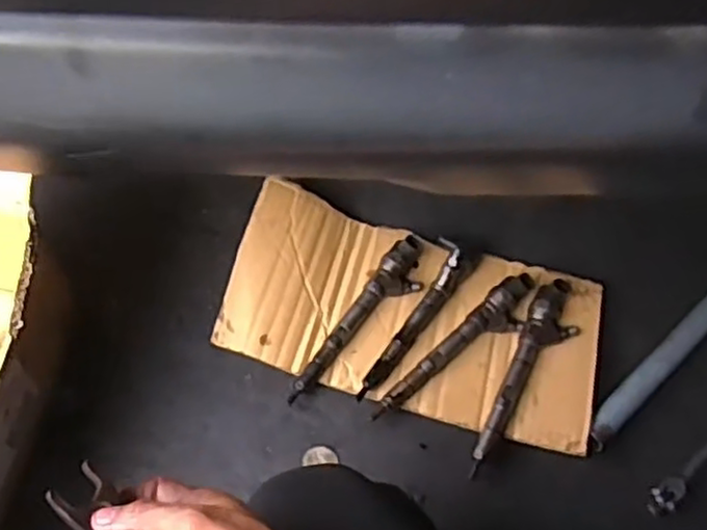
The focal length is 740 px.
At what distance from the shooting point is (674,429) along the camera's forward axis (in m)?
0.777

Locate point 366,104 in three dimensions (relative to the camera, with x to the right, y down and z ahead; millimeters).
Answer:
(2, -37, 169)

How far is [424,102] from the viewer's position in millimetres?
168

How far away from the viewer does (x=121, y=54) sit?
0.514 ft

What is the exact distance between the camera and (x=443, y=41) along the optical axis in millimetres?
160

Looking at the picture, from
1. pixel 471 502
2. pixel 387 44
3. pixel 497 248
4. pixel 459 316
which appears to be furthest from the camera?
pixel 497 248

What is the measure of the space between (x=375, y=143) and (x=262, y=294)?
61.8 centimetres

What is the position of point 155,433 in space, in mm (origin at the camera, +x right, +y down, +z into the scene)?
(-201, 170, 728)

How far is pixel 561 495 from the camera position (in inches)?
29.08

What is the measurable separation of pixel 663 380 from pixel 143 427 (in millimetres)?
521

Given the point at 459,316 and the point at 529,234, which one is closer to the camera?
the point at 459,316

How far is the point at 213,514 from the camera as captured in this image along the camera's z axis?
39.3 cm

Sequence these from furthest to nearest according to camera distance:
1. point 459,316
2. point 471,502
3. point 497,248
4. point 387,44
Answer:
point 497,248 → point 459,316 → point 471,502 → point 387,44

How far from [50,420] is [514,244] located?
22.13 inches

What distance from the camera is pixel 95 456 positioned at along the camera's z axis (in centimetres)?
69.9

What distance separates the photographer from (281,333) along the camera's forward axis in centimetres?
77.3

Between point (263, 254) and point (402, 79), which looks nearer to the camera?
point (402, 79)

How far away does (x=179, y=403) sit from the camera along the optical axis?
749 mm

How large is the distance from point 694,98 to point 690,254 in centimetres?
81.7

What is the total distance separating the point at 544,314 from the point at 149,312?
41.8 centimetres

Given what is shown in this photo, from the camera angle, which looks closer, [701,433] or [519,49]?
[519,49]

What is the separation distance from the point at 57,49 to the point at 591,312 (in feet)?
2.407

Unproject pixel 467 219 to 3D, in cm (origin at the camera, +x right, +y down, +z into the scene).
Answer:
(13.1, -5.5, 90.3)
